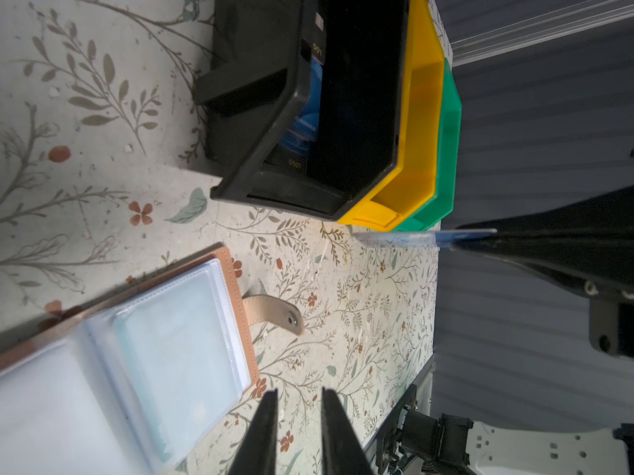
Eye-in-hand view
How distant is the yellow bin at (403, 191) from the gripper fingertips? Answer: Roughly 27.4 centimeters.
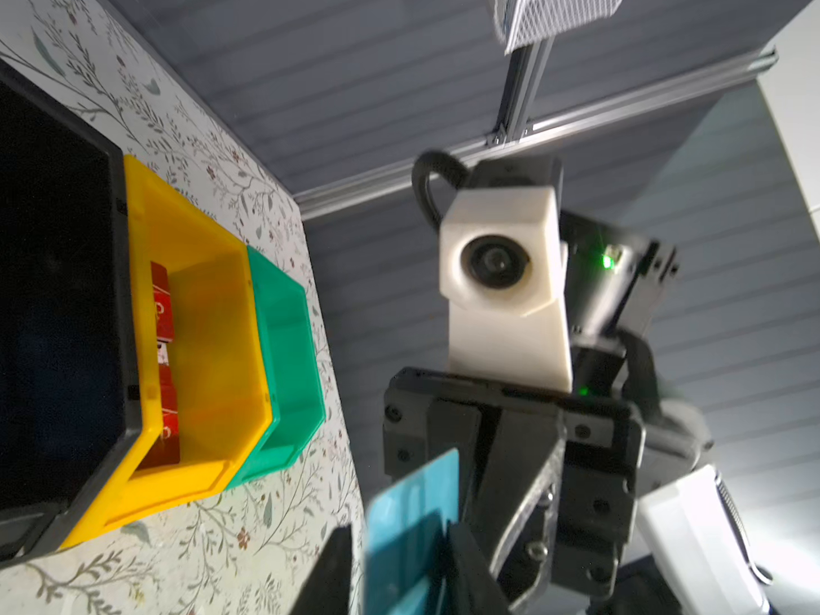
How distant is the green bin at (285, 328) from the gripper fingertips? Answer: Roughly 33.9 centimeters.
